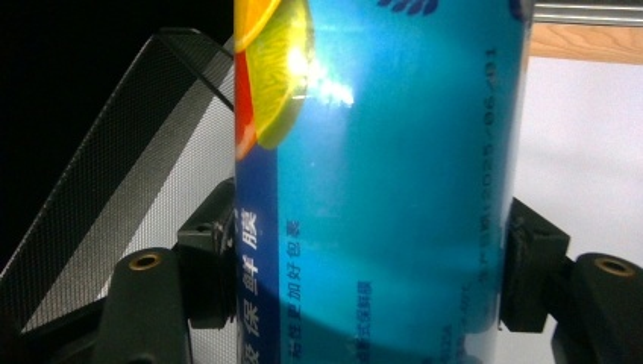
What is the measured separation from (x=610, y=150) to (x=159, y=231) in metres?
0.443

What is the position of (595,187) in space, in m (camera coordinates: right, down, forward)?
(0.219, 0.005, 0.261)

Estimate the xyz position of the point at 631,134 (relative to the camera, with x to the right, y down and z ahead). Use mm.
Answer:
(253, -39, 266)

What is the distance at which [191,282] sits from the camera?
73mm

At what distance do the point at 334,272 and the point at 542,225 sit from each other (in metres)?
0.051

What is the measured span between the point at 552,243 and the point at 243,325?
0.227 ft

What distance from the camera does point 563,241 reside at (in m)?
0.071

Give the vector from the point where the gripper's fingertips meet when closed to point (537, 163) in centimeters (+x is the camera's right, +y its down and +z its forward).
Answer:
(17.8, -2.3, 17.0)

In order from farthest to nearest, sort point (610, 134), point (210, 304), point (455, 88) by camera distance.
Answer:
point (610, 134)
point (210, 304)
point (455, 88)

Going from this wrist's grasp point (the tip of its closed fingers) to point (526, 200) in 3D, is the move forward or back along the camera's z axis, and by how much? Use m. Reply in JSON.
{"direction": "forward", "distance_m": 0.162}

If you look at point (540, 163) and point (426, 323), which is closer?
point (426, 323)

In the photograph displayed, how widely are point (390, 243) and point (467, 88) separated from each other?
0.096 ft

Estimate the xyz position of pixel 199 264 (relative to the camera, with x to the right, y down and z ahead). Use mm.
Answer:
(-27, 18, 72)

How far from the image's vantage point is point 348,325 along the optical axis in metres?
0.061

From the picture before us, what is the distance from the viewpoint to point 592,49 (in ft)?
1.009

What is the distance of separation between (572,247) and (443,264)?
0.848 ft

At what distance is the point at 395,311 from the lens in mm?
61

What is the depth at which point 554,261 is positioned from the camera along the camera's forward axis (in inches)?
2.82

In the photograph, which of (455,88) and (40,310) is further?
(40,310)

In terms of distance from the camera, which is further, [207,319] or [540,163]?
[540,163]

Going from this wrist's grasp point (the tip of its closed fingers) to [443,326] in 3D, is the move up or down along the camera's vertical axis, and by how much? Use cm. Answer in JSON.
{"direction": "down", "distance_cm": 2.1}

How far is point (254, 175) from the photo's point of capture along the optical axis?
63 mm

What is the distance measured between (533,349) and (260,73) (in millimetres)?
281

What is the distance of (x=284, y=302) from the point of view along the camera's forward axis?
63 millimetres

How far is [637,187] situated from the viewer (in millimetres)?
252

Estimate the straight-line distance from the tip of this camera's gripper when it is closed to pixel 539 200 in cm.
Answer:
23.4

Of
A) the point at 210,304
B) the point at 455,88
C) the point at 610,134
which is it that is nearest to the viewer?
the point at 455,88
